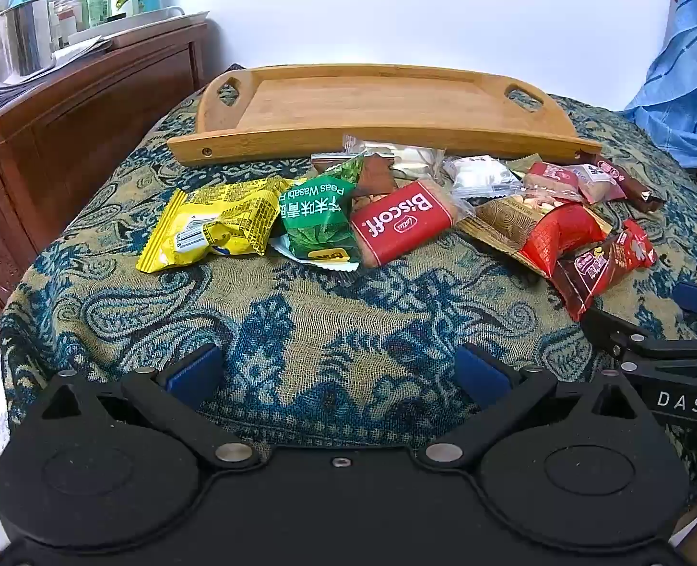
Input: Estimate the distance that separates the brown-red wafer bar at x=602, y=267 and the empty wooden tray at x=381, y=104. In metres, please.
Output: 0.260
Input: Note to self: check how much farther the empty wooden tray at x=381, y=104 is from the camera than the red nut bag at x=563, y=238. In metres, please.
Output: 0.164
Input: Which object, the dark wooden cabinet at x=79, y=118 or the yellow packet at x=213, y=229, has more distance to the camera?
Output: dark wooden cabinet
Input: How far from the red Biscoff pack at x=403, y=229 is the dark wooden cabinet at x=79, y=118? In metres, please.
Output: 0.330
